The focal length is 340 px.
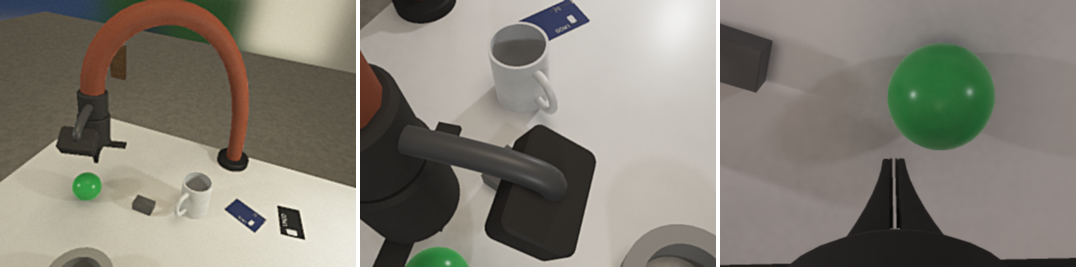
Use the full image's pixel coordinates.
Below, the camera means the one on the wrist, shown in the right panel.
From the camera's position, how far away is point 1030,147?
27.0 centimetres

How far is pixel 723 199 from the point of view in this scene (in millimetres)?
286

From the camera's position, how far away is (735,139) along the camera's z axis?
0.841 feet

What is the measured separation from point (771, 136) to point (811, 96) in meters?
0.047

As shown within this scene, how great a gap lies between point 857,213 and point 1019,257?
0.169m

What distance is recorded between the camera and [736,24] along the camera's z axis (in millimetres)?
213

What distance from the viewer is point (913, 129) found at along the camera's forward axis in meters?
0.190

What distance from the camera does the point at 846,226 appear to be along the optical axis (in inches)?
12.10

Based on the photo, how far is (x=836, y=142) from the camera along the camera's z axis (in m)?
0.261

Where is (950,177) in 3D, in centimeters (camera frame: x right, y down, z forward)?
(4.4, 3.7, 28.3)

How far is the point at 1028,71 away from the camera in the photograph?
23.7 centimetres

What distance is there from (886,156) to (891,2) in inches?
4.58

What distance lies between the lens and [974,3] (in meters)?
0.212

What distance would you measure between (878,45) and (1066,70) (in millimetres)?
132

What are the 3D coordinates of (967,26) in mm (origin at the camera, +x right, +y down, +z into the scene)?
(45, -69, 219)

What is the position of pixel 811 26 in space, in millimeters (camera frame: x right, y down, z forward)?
(-55, -68, 215)

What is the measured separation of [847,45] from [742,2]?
0.068m
